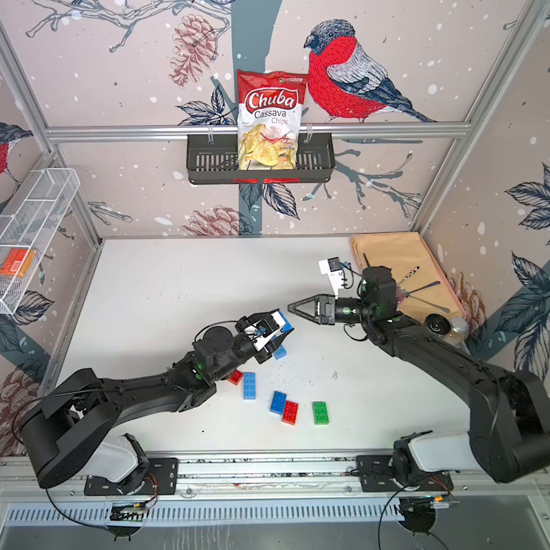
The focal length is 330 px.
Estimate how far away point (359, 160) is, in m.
1.062
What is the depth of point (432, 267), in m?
1.129
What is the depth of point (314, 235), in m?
1.261
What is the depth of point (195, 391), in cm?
60.9
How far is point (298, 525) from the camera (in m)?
0.690
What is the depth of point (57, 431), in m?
0.443
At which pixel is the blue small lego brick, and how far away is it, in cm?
(278, 399), 84.1 cm
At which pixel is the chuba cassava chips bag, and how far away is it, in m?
(269, 104), 0.866 m
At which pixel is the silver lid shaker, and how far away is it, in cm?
(459, 325), 86.8 cm
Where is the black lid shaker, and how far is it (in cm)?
(436, 322), 86.8 cm
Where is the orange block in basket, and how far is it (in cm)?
(16, 263), 72.2 cm
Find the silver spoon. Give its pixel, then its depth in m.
(403, 292), 1.056 m
